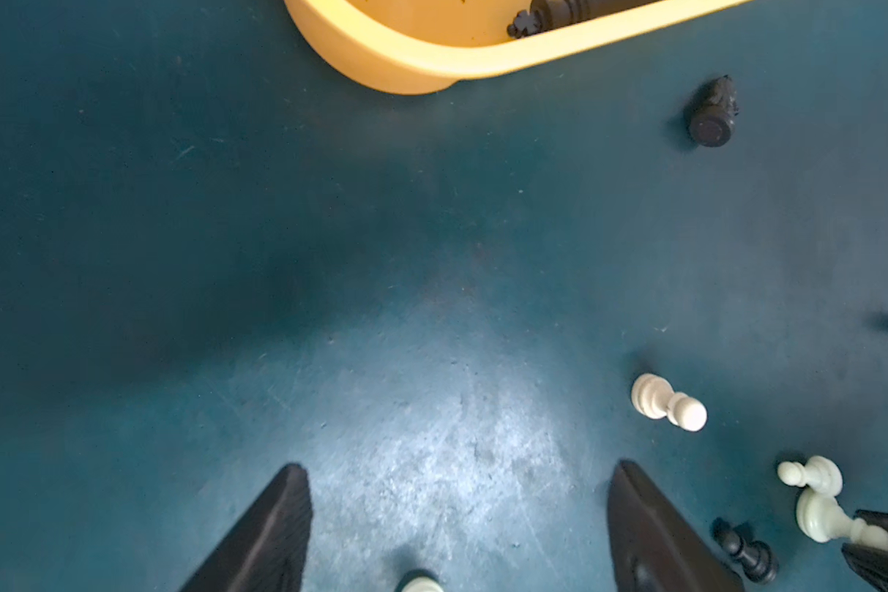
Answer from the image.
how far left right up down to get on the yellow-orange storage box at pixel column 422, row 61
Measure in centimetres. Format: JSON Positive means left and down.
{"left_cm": 0.8, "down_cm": -6.9}
